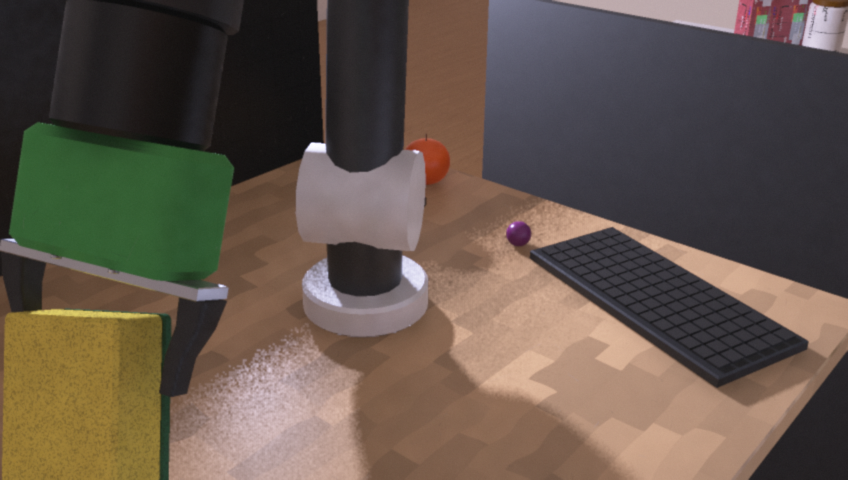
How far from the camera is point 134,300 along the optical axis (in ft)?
3.343

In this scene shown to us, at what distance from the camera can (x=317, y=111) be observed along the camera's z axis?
151.3 centimetres

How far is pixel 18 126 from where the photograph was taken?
3.681 ft

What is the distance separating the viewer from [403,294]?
96.7cm

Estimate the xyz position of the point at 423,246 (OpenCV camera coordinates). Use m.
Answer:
(-0.001, 0.008, 1.138)

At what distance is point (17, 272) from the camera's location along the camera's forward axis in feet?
1.437

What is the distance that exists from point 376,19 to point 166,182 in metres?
0.517

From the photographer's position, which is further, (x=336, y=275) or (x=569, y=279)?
(x=569, y=279)

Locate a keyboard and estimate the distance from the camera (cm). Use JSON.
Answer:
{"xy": [670, 306], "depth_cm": 98.3}

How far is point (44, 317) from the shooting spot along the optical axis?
41.7 centimetres

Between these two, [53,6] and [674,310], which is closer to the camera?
[674,310]

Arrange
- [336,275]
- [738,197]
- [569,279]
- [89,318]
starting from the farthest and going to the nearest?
1. [738,197]
2. [569,279]
3. [336,275]
4. [89,318]

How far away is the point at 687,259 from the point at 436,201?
1.131 ft

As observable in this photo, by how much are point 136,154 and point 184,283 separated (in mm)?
59

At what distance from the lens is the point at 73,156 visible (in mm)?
406

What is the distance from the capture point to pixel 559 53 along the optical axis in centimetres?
159.3

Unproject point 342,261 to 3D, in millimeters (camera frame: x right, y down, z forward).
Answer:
(-85, 22, 949)

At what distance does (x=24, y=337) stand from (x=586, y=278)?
717mm
